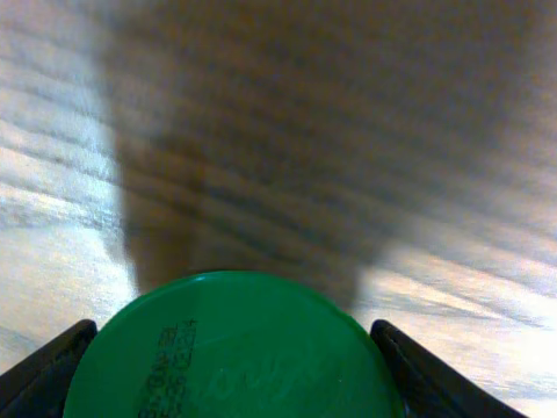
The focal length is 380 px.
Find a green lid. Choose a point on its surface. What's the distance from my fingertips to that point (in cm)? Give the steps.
Where the fingertips would meet: pixel (223, 343), depth ≈ 9.5 cm
Green lid: pixel (230, 346), depth ≈ 7.9 cm
Ahead = object depth − fingertip depth = 7.9 − 9.5 = -1.6 cm
Right of the fingertips ≈ 0.2 cm
Down from the fingertips ≈ -0.5 cm
Straight-line distance = √(ahead² + right² + down²) = √((-1.6)² + 0.2² + (-0.5)²) = 1.7 cm
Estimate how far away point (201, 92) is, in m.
0.086
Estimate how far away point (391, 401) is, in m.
0.075
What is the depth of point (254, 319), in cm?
8.2
